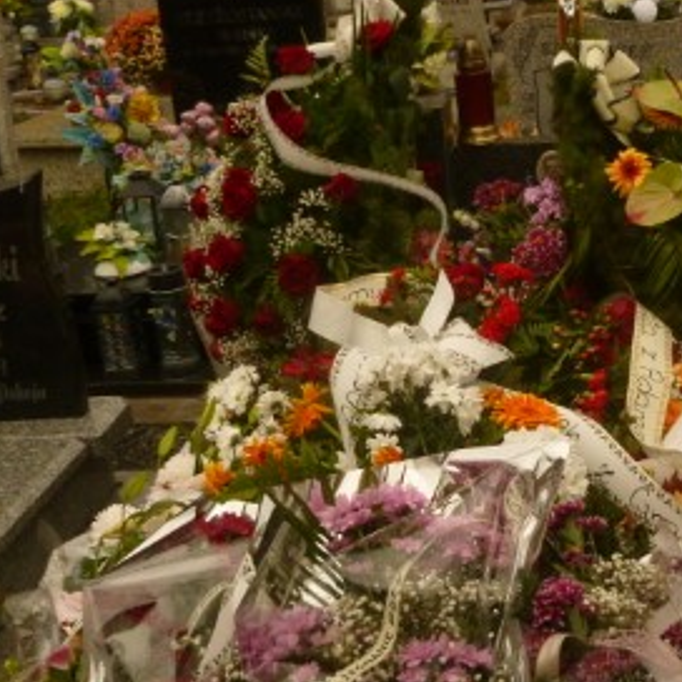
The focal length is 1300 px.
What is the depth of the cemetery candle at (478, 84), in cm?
317.7
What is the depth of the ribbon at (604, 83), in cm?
308.0
